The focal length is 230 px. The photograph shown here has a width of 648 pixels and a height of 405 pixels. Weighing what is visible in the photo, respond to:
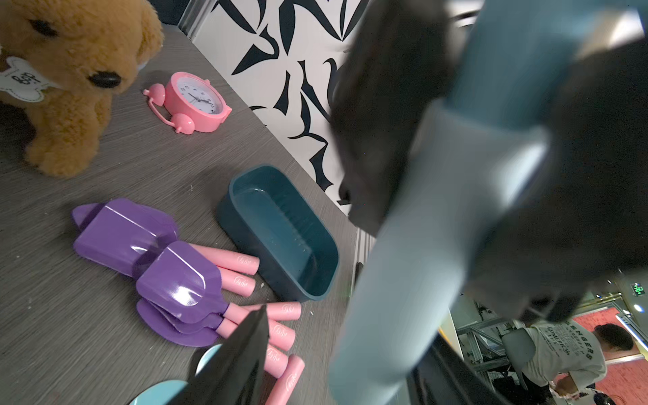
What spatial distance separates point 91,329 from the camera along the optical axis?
214 millimetres

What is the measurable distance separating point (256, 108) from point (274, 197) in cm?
36.8

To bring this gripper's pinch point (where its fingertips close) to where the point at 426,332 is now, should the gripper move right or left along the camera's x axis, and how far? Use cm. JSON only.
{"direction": "right", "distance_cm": 3.0}

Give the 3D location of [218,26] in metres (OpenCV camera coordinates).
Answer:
(-0.317, -0.449, 0.643)

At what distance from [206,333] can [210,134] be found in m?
0.355

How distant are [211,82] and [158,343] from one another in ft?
1.826

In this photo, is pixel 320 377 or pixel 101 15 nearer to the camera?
pixel 101 15

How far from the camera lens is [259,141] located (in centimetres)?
60.5

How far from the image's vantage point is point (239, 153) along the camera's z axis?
1.693ft

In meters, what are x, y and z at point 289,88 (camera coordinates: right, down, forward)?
(-0.123, -0.306, 0.692)

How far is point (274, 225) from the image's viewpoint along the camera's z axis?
1.550 feet

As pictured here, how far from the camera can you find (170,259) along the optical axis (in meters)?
0.264

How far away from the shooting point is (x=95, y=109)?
0.858ft

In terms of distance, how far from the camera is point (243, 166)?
1.646ft

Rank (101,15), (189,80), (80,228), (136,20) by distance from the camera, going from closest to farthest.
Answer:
(101,15)
(136,20)
(80,228)
(189,80)

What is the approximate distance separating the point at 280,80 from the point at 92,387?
0.689 metres

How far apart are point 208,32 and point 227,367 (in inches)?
32.45

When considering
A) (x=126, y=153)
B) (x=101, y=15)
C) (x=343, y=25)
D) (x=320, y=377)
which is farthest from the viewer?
(x=343, y=25)

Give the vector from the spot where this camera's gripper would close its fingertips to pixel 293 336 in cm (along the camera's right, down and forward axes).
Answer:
(-5.2, 14.0, 23.0)

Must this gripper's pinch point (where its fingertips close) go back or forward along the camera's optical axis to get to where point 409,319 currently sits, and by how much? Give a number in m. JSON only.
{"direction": "back", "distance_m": 0.025}

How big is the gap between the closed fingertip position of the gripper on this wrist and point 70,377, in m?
0.259

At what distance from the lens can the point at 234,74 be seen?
697 millimetres

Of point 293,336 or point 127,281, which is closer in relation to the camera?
point 127,281

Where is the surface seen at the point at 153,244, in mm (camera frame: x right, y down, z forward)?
(-211, 55, 270)

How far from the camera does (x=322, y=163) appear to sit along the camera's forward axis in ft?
2.569

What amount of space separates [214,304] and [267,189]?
253 millimetres
